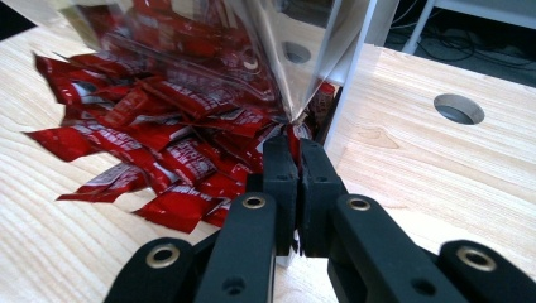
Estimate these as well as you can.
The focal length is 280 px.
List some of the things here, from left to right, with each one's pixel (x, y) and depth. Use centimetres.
1. red snack packet: [67, 143], 12.7 cm
2. red snack packet: [71, 86], 12.6 cm
3. red snack packet: [72, 115], 13.5 cm
4. red snack packet: [108, 186], 11.0 cm
5. red snack packet: [113, 94], 10.7 cm
6. red snack packet: [115, 65], 10.5 cm
7. red snack packet: [121, 145], 12.6 cm
8. red snack packet: [138, 106], 9.9 cm
9. red snack packet: [156, 136], 11.4 cm
10. red snack packet: [180, 207], 10.9 cm
11. red snack packet: [182, 158], 11.6 cm
12. red snack packet: [197, 106], 9.0 cm
13. red snack packet: [216, 216], 11.2 cm
14. red snack packet: [218, 184], 11.9 cm
15. red snack packet: [243, 123], 10.1 cm
16. red snack packet: [248, 150], 11.3 cm

